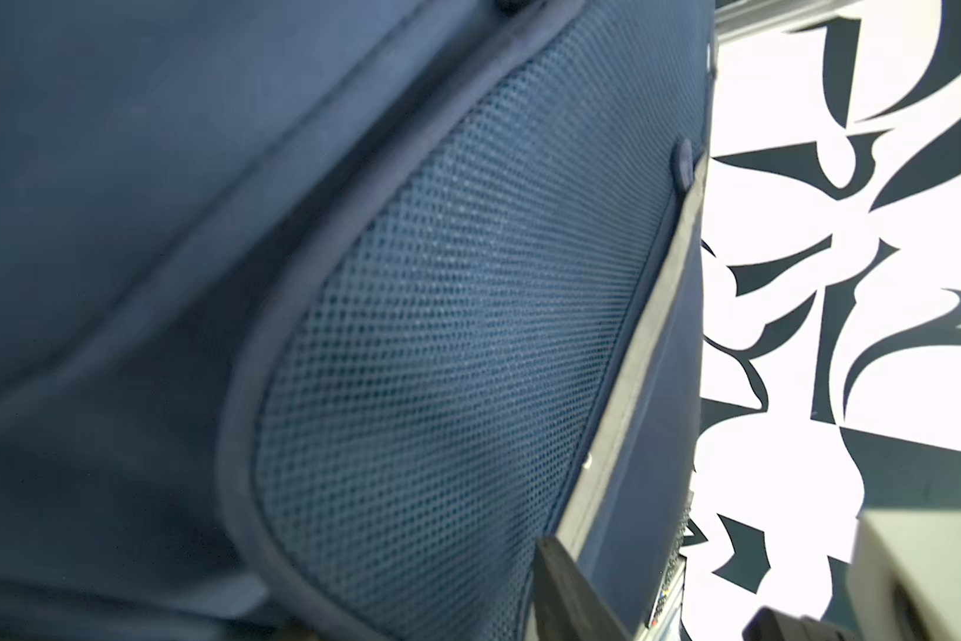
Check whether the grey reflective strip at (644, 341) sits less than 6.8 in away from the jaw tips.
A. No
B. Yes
B
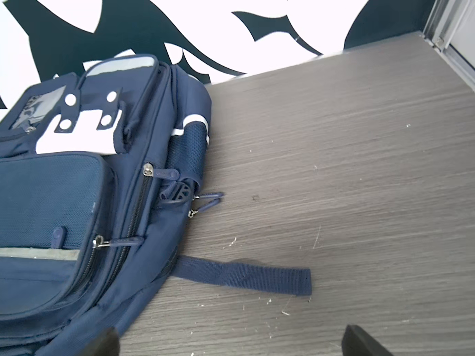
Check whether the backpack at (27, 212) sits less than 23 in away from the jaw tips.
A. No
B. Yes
B
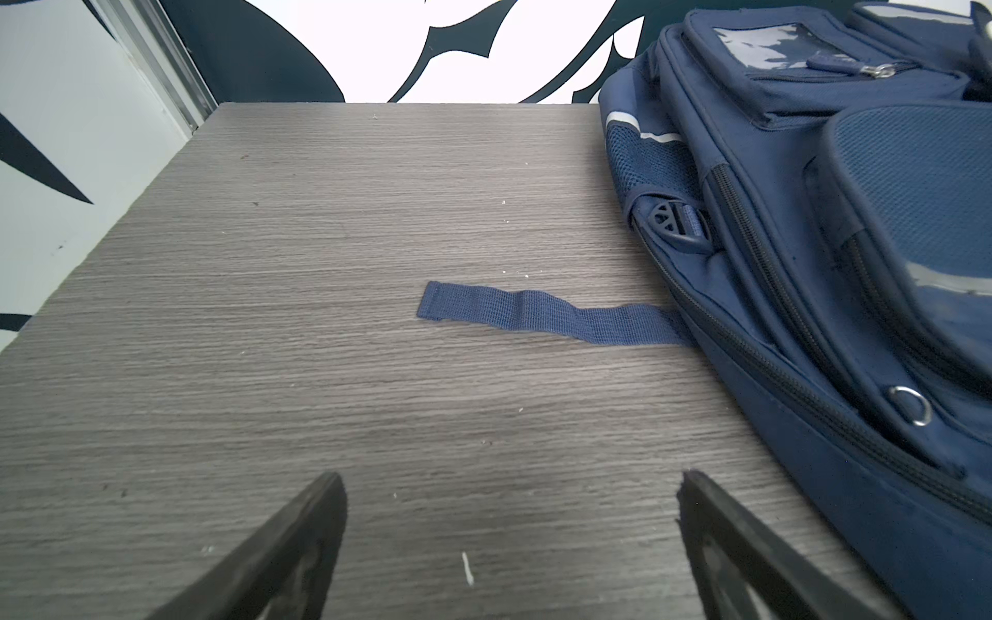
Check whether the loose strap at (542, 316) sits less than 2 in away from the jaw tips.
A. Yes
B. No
B
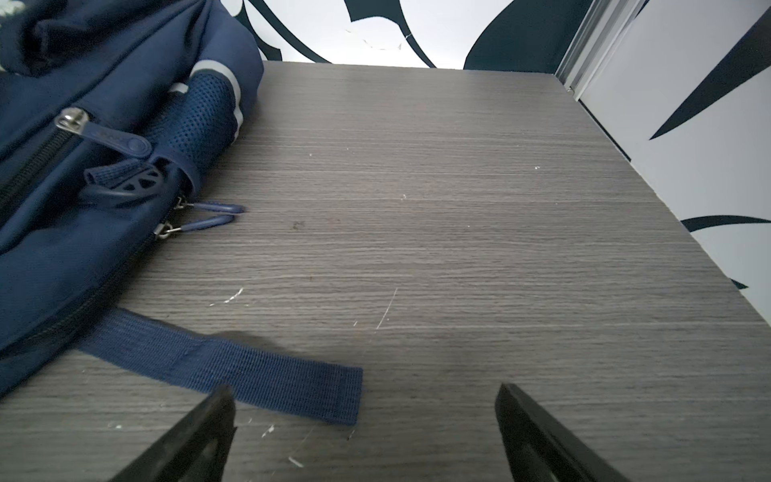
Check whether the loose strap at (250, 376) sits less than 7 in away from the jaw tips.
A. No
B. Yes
B
